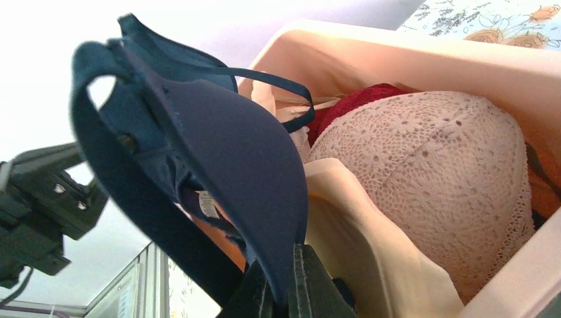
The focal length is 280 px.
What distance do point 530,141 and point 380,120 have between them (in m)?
0.07

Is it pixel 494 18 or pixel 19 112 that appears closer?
pixel 494 18

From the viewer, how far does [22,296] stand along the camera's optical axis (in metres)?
0.56

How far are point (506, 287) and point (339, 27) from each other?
208mm

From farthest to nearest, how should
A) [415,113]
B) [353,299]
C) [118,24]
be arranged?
[118,24] → [415,113] → [353,299]

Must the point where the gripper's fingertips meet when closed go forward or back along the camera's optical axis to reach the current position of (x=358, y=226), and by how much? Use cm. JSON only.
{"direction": "forward", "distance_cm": 1.9}

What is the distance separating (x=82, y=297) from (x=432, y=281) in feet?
2.48

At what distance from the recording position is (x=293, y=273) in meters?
0.07

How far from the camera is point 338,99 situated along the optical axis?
29.6 centimetres

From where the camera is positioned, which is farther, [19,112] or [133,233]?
[133,233]

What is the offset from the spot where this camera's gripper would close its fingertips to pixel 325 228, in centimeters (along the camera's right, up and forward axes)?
(1.9, 0.3, 3.7)

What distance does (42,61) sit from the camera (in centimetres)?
34.1

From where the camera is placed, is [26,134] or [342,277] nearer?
[342,277]

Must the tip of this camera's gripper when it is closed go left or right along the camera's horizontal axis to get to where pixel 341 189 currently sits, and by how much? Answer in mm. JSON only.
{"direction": "right", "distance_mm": 23}

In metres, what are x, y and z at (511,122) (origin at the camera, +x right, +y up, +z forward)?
(0.111, 0.019, 0.136)

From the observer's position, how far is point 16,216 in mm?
188

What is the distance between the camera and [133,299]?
0.52 metres

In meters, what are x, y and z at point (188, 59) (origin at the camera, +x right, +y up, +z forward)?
(-0.074, 0.081, 0.226)

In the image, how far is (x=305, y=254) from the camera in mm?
82

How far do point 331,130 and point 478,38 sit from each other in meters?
0.25

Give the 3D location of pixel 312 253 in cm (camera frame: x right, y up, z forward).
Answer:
(0.9, -2.8, 8.5)

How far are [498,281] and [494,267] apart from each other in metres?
0.05

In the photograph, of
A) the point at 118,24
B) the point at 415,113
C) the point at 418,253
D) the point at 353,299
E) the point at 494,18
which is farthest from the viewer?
the point at 118,24

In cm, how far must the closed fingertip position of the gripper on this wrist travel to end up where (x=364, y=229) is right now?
3.6

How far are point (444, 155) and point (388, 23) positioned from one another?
401 mm

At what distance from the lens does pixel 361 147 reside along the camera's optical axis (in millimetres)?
158

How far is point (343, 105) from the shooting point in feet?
0.69
